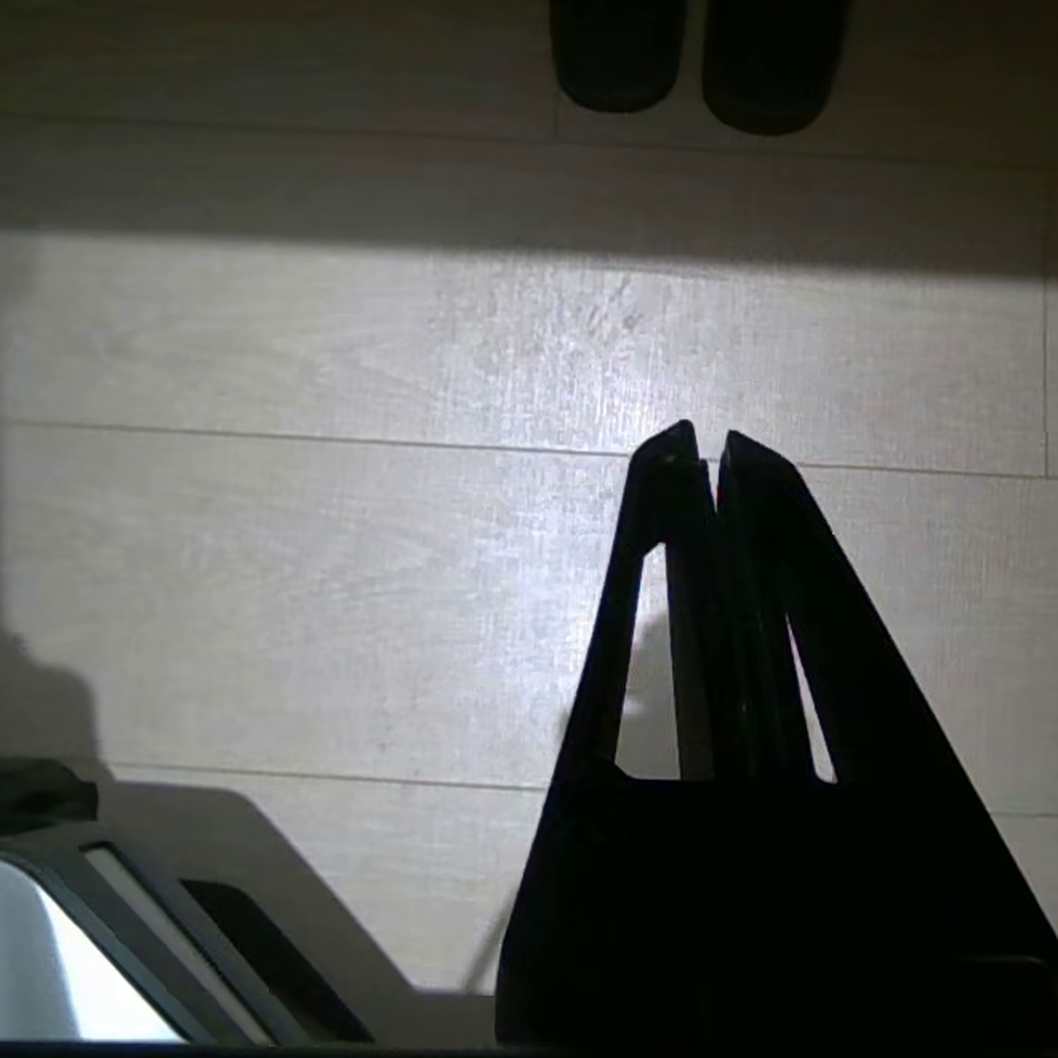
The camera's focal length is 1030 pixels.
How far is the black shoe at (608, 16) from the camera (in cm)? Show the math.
Real span ≈ 8.4 cm
Endpoints: (551, 16), (684, 16)
Apparent span = 684 − 551 = 133 px
Distance = focal length × real span ÷ apparent span = 1030 × 8.4 ÷ 133 = 65.1 cm
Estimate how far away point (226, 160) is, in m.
0.64
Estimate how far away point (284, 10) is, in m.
0.66
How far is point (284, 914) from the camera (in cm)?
58.5
